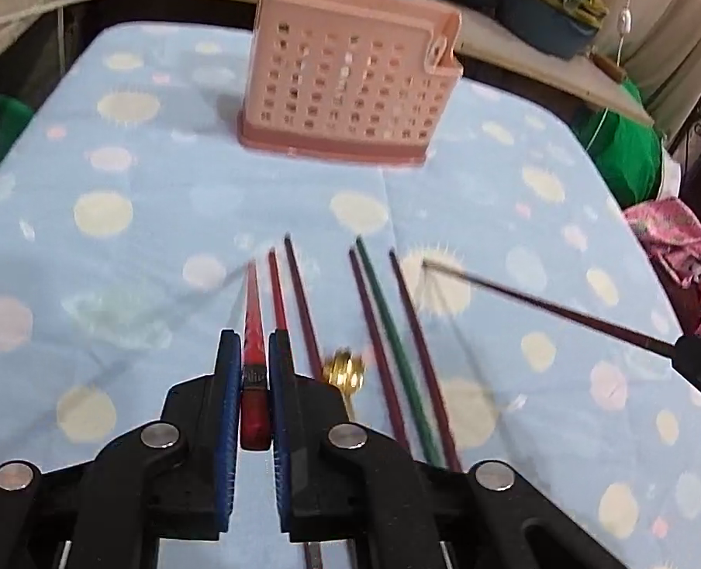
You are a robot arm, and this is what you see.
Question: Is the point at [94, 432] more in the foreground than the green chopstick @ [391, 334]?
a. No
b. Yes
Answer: b

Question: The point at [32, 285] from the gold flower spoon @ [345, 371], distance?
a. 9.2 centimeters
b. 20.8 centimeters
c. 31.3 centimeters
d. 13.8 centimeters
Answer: b

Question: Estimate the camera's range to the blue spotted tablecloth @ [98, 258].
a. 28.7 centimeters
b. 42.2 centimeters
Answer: a

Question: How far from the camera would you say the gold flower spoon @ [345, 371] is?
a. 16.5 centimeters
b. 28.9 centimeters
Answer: b

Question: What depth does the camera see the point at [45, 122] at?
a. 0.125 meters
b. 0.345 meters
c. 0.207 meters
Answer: b

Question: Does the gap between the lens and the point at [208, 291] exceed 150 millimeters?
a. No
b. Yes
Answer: b

